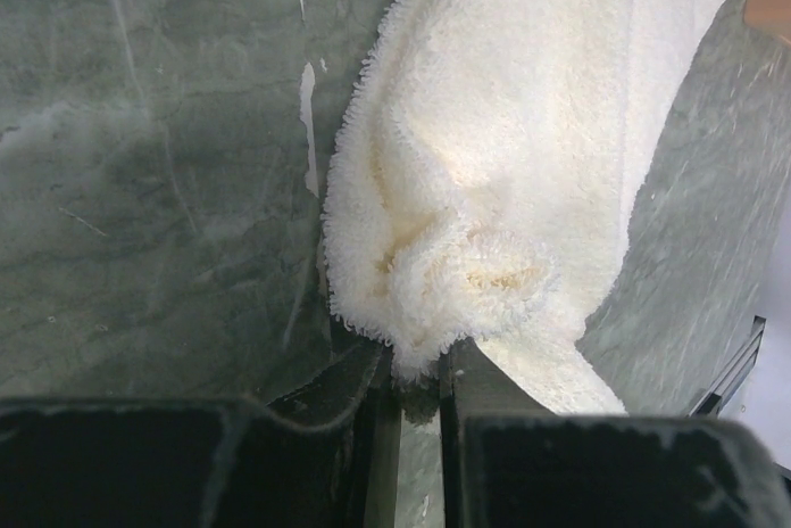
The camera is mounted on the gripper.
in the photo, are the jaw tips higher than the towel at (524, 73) No.
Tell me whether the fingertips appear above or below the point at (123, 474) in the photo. In the photo, the fingertips are above the point at (123, 474).
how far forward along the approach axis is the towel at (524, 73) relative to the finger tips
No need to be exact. 2 inches from the fingertips.
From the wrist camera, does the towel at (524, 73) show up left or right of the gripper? That's right.
